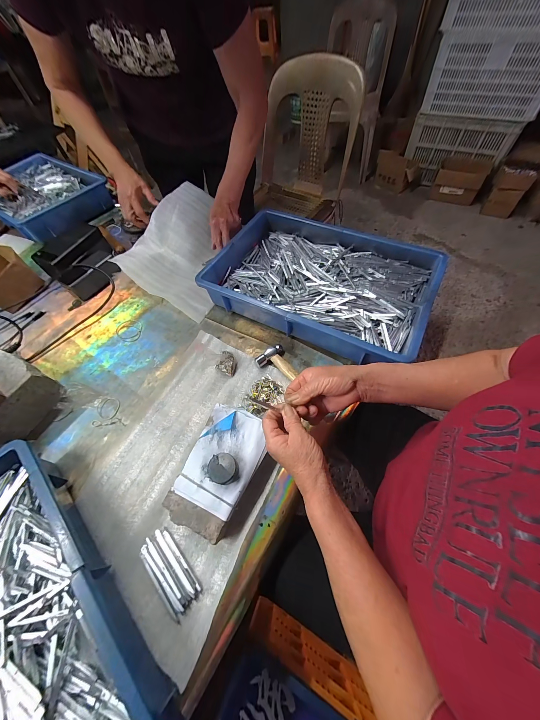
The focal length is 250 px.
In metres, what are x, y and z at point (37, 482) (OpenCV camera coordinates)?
(-0.300, 0.158, 0.321)

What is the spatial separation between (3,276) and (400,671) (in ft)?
2.90

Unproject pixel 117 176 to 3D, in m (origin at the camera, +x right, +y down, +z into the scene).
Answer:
(-0.376, -0.452, 0.614)

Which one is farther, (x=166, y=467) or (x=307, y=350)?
(x=307, y=350)

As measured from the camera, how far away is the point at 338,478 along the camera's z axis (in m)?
0.84

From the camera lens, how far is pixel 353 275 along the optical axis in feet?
1.69

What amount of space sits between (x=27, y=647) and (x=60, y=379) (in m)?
0.37

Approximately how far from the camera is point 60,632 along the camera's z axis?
0.900 feet

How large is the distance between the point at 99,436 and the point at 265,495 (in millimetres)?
300

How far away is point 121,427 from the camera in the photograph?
428 millimetres

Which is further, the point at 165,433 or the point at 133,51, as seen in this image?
the point at 133,51

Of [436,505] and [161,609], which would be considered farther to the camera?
[161,609]

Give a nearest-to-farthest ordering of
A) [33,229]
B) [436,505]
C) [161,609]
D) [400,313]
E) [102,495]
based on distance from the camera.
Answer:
1. [436,505]
2. [161,609]
3. [102,495]
4. [400,313]
5. [33,229]

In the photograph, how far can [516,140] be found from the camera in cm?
117.4

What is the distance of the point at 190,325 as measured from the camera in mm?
546

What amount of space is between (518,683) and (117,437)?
1.587 ft

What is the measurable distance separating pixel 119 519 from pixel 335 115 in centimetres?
194.8

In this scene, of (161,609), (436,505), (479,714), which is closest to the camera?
(479,714)

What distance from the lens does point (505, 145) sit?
3.938ft

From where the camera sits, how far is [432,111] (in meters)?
1.25

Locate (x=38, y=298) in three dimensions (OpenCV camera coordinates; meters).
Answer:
(-0.558, -0.149, 0.599)

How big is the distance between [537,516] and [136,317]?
650 mm

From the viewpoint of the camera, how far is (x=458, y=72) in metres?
1.11
